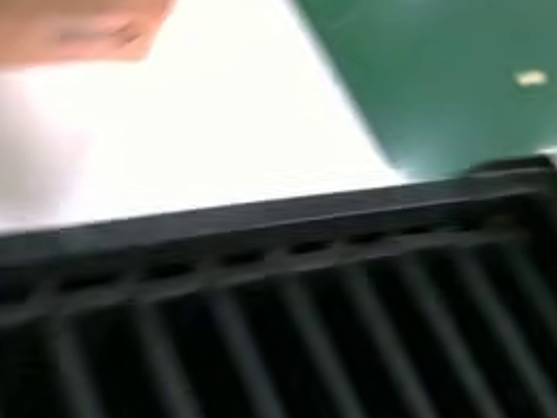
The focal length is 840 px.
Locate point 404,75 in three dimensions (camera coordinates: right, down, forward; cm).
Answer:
(29.9, -31.4, 202.4)

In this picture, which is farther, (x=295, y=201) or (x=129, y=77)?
(x=129, y=77)

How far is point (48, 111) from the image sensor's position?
571 millimetres

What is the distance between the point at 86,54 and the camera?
0.605 meters

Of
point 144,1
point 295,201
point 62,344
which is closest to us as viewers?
point 62,344

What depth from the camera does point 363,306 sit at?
0.423m

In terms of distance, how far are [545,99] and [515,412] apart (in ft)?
6.393

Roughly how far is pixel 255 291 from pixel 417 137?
5.068ft

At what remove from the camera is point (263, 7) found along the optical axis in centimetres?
74.6

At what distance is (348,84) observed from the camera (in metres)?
1.914

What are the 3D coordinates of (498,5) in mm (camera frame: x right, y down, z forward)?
(624, -576, 2434)

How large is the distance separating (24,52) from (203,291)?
0.274 metres

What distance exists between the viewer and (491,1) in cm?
243.7

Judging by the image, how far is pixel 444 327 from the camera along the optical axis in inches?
17.15

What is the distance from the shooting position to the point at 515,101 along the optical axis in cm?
217.9

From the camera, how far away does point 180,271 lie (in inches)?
15.26

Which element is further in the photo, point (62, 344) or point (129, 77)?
point (129, 77)

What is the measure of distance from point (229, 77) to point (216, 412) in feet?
1.154

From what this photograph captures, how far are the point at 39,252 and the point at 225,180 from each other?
0.273 metres

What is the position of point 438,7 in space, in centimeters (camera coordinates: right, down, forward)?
(42.6, -53.4, 228.2)

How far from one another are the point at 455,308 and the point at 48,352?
229 millimetres

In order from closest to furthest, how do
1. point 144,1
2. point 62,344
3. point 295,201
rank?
point 62,344
point 295,201
point 144,1

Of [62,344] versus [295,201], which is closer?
[62,344]
